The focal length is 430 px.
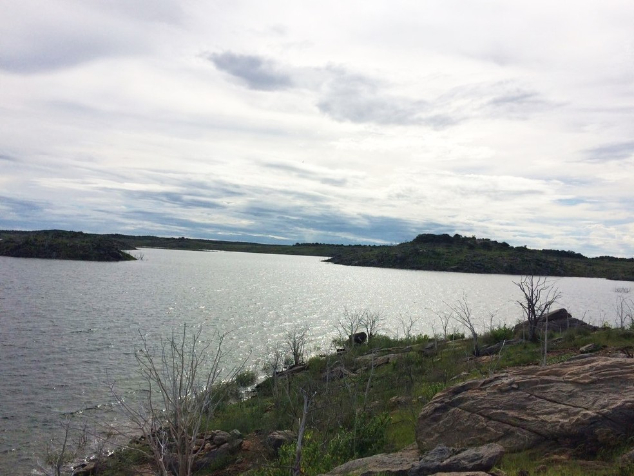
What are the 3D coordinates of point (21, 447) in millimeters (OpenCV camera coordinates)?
(-12024, 8510, 17641)

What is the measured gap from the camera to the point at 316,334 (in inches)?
1769

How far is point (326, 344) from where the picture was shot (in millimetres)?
41406

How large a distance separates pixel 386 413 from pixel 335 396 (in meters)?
5.70

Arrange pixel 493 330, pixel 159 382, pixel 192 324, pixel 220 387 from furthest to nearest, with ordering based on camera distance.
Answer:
1. pixel 192 324
2. pixel 493 330
3. pixel 220 387
4. pixel 159 382

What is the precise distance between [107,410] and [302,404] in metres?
10.1

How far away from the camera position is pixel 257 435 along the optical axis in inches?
724

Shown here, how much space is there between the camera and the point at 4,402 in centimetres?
2136

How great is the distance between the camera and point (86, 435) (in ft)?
64.5

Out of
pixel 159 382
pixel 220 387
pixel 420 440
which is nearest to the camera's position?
pixel 159 382

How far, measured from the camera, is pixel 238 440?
17969 mm

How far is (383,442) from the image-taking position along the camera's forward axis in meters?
14.4

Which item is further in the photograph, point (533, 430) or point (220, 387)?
point (220, 387)

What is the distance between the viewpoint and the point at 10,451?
1728 cm

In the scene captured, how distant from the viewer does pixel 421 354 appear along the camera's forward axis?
101 feet

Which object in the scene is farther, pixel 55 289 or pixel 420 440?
pixel 55 289

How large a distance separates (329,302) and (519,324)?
35.4 m

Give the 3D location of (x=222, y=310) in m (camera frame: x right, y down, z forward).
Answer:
(-11.45, 8.79, 52.56)

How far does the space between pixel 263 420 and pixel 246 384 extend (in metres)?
10.2

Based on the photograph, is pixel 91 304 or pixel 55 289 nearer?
pixel 91 304

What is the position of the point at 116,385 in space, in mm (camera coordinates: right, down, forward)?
(-11518, 8476, 24953)

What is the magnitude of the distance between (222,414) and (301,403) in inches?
192

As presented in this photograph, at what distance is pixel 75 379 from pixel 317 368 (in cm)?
1496
